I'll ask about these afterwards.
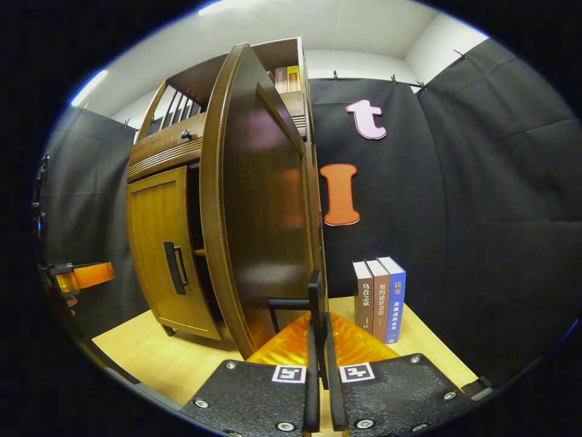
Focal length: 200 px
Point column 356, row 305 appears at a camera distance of 45 cm.
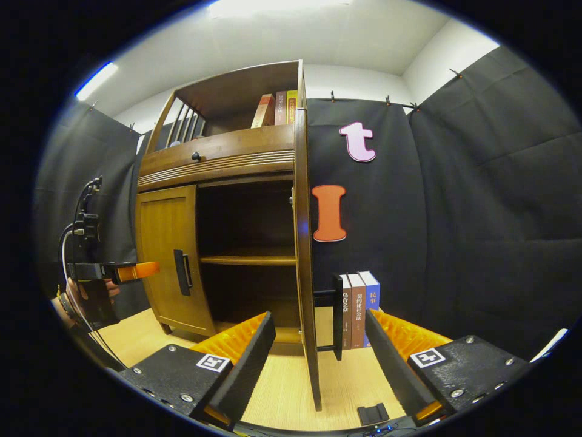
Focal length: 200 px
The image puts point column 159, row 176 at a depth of 51 cm.
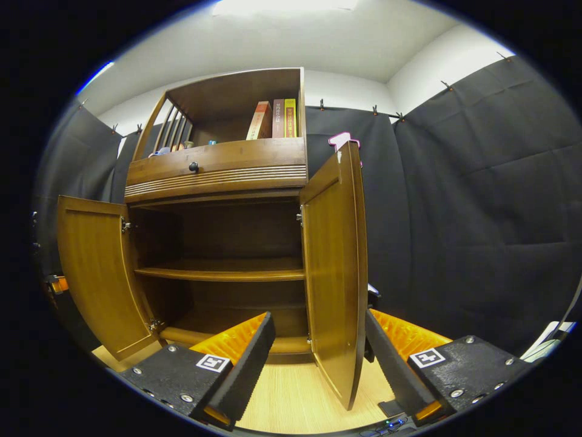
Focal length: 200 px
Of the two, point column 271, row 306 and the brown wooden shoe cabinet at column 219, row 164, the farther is point column 271, row 306.
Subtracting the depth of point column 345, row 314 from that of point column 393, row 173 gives 85 cm.
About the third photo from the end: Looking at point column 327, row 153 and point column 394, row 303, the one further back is point column 327, row 153.
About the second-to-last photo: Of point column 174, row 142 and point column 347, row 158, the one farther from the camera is point column 347, row 158.
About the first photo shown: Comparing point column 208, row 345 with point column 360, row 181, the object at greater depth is point column 360, row 181.
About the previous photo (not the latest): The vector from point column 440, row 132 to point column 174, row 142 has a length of 135 cm.
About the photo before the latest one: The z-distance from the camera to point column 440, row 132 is 76 cm.
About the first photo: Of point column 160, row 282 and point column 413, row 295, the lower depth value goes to point column 160, row 282.
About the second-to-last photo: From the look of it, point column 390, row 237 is 93 cm from the camera.
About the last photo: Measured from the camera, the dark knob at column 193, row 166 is 45 cm away.
